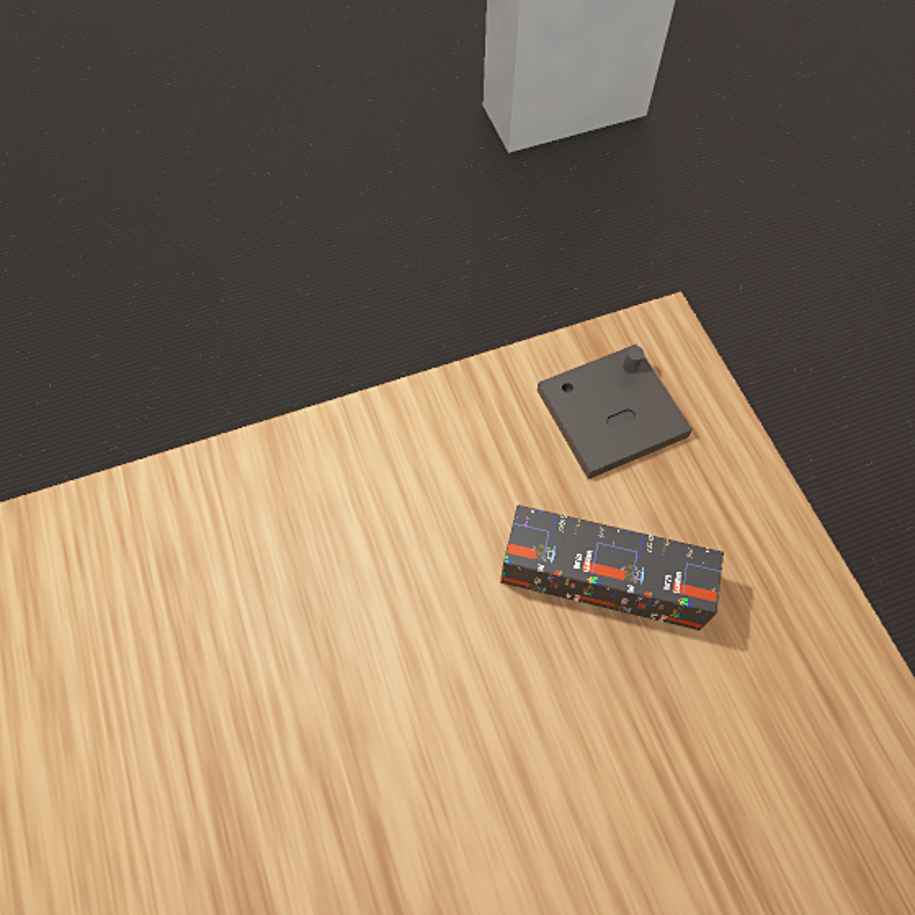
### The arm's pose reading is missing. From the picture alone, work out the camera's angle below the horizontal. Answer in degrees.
63 degrees

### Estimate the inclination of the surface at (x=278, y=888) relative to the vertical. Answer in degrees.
90 degrees

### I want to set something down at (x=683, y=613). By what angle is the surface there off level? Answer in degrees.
89 degrees

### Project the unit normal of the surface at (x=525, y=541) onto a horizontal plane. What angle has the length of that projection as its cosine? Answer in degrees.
90 degrees

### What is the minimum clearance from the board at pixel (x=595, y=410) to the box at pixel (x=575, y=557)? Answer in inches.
2in

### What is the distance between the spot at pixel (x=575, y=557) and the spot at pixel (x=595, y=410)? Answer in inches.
5in

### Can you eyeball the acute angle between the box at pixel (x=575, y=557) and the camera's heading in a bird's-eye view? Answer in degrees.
76 degrees

